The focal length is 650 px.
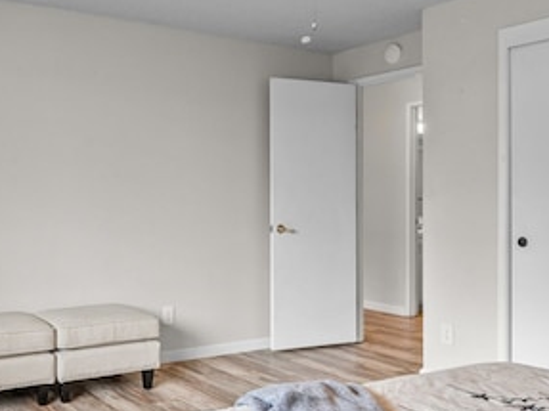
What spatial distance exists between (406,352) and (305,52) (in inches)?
97.4

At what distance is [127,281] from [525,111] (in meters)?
2.63

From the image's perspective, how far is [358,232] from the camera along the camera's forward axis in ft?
17.9

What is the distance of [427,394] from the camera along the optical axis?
1.92 m

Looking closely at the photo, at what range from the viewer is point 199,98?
4.73m

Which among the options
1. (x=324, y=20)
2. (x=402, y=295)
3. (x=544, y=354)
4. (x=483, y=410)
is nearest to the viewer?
(x=483, y=410)

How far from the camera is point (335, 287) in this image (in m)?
5.26

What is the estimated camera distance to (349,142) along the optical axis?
17.6ft

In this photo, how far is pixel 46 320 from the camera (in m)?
3.66

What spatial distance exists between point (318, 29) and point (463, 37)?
1.05 metres

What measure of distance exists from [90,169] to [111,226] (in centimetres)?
41

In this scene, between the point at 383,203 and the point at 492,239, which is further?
the point at 383,203

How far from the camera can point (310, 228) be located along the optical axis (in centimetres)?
514

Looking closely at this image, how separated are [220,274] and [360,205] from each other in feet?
4.41

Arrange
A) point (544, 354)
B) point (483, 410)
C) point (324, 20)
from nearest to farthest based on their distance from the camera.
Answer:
point (483, 410) → point (544, 354) → point (324, 20)

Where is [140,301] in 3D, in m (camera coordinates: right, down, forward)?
(-0.93, 0.66, 4.42)

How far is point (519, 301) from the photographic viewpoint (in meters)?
3.94

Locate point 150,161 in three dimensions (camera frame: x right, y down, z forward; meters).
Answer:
(-0.87, -0.31, 4.47)

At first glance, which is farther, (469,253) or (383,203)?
(383,203)

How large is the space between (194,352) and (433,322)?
164cm

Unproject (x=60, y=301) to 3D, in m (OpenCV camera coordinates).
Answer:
(-1.38, 0.62, 4.04)

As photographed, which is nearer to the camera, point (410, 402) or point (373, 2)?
point (410, 402)

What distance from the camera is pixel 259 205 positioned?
5060 millimetres
